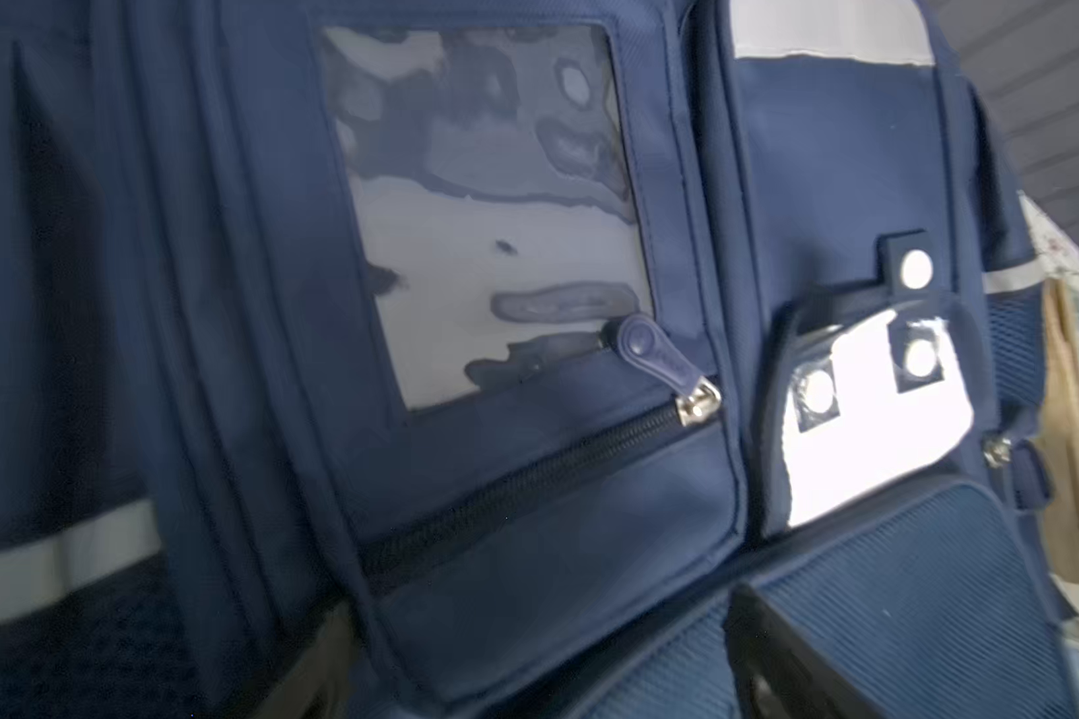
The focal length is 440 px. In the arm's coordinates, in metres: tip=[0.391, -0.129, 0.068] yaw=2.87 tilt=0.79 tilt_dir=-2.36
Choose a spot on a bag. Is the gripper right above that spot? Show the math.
Bag: pixel (523, 475)
Where the gripper would land: (511, 597)
Error right in the picture: about 0.003 m
Error up in the picture: about 0.026 m
Picture right, in the arm's axes = (cos(yaw), sin(yaw)) = (cos(2.87), sin(2.87)) = (-0.963, 0.268)
Picture up, in the arm's axes = (-sin(yaw), cos(yaw)) = (-0.268, -0.963)
Move = error right * picture right + error up * picture up = 0.003 * (-0.963, 0.268) + 0.026 * (-0.268, -0.963) = (-0.010, -0.024) m
New position = tip + move = (0.391, -0.129) + (-0.010, -0.024) = (0.381, -0.153) m
Distance to move = sqrt((-0.010)^2 + (-0.024)^2) = 0.026 m
Lined up (within 0.02 m)? 0.026 >= 0.02, so no
